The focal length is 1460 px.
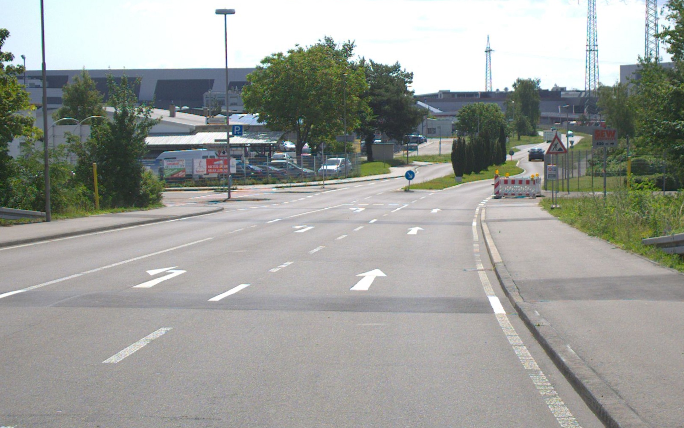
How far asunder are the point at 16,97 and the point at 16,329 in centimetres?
2766

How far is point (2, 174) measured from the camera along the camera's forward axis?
43416mm

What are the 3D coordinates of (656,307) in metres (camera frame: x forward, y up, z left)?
(15.67, -0.99, -3.37)

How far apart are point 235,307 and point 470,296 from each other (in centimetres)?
339

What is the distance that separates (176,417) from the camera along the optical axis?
9244 millimetres

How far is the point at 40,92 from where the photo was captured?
41.5 meters

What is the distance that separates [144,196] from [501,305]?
41.7 m

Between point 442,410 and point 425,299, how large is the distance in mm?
8669

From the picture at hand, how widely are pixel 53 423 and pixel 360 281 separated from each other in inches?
486

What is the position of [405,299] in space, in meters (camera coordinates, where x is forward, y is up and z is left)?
(18.18, -1.05, -0.80)

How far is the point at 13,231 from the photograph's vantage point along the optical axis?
3489cm

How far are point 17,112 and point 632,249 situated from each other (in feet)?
73.2

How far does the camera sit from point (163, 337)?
45.0ft

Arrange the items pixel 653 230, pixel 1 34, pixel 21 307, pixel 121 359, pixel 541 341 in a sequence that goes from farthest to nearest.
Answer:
1. pixel 1 34
2. pixel 653 230
3. pixel 21 307
4. pixel 541 341
5. pixel 121 359

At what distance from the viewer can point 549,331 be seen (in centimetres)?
1374

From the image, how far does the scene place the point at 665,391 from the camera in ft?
32.0

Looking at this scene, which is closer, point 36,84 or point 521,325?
point 521,325

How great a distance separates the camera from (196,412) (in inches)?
373

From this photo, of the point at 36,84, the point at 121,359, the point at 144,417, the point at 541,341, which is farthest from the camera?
the point at 36,84

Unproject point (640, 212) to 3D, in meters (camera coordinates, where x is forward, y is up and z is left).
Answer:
(31.95, 0.04, -6.53)

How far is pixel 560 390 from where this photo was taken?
412 inches

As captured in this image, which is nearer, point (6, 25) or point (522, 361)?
point (522, 361)

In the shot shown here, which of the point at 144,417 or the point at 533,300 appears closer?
the point at 144,417
